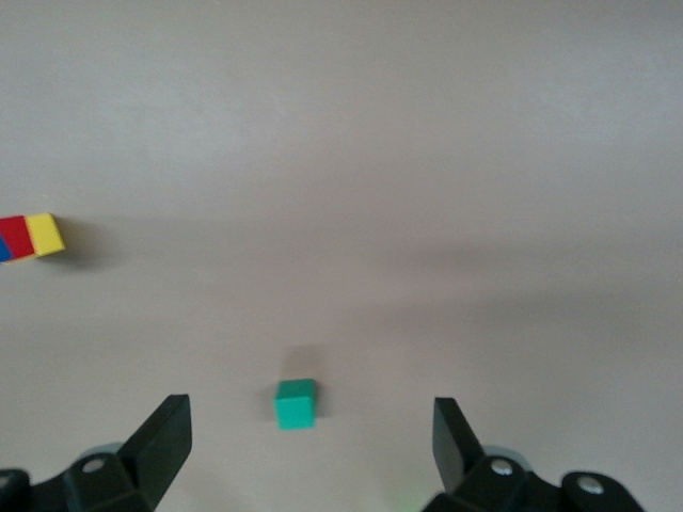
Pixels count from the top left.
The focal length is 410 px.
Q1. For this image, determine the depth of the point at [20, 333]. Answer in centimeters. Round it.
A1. 58

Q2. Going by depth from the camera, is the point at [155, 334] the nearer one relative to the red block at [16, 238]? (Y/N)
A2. N

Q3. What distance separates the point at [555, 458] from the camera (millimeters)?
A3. 639

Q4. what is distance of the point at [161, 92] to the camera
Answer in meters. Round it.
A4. 0.51

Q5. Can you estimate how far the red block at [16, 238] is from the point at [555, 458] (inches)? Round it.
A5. 32

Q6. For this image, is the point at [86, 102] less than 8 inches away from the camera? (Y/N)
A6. N

